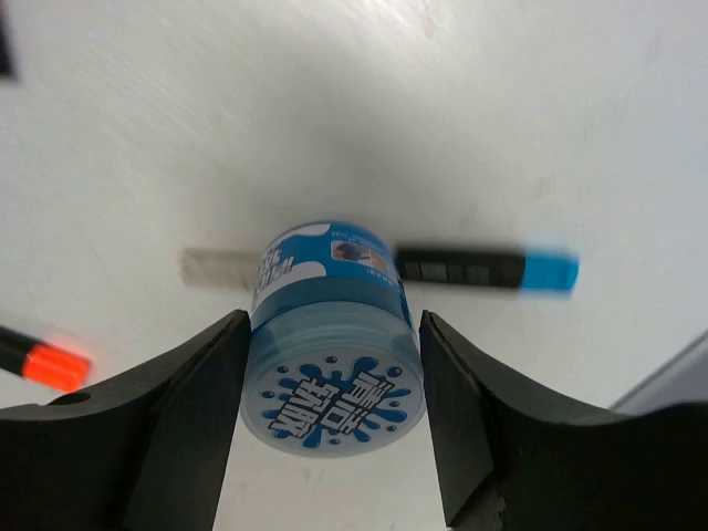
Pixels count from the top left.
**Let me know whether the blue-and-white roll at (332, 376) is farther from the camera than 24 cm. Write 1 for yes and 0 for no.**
0

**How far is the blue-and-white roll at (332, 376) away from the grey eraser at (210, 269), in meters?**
0.139 m

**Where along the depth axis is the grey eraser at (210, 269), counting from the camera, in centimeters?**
24.8 cm

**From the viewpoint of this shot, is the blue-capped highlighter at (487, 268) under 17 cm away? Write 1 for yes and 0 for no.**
0

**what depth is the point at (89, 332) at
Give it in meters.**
0.282 m

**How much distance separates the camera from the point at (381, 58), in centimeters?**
20.7 cm

